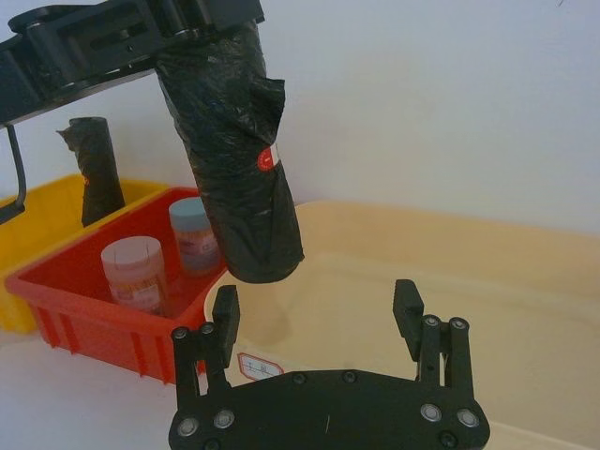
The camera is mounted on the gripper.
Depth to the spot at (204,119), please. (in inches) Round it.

6 in

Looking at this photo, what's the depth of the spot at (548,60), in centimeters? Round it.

32 cm

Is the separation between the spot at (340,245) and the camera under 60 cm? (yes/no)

Yes

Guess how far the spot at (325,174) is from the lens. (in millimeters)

436 mm

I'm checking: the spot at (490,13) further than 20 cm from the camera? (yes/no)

Yes

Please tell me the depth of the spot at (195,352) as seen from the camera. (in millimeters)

142 mm

